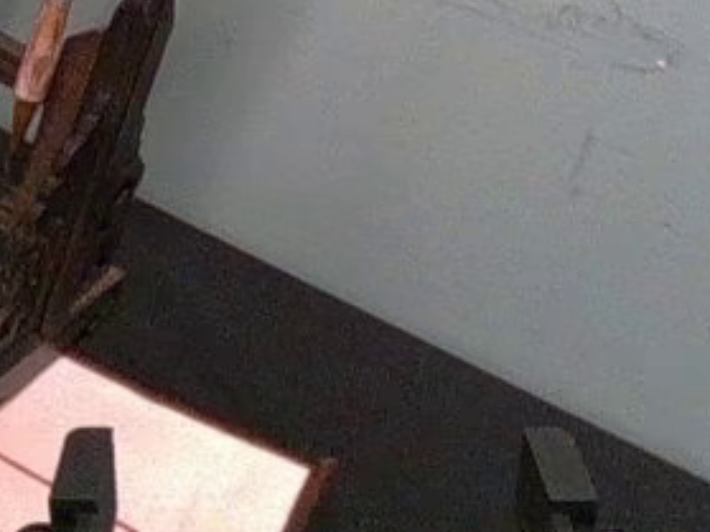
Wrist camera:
1. What distance is the point at (57, 385) from the camera at?
(a) 0.09 metres
(b) 0.33 metres
(c) 0.05 metres
(d) 0.17 metres
(b) 0.33 metres
2. How do the point at (199, 383) and the point at (591, 403) compare, which is closer to the camera?
(a) the point at (199, 383)
(b) the point at (591, 403)
(a) the point at (199, 383)
3. Kindly provide the distance between the point at (332, 225) and the point at (199, 423).
(a) 0.06 metres
(b) 0.12 metres
(c) 0.03 metres
(b) 0.12 metres
